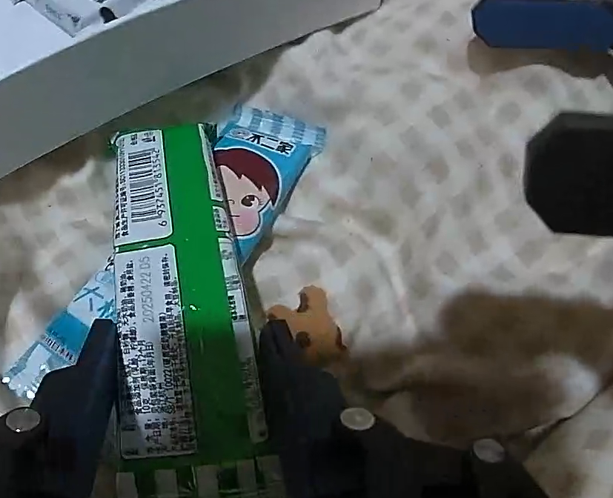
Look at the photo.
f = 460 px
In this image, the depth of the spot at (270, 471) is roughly 9.8 cm.
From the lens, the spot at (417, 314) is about 15.4 cm away.
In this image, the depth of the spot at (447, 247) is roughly 14.8 cm.
